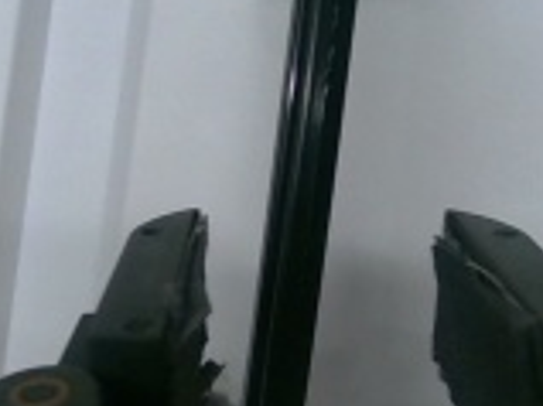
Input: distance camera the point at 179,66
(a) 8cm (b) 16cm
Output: (b) 16cm
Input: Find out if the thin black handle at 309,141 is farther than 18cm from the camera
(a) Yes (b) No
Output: (b) No
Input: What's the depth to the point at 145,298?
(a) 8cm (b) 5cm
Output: (a) 8cm
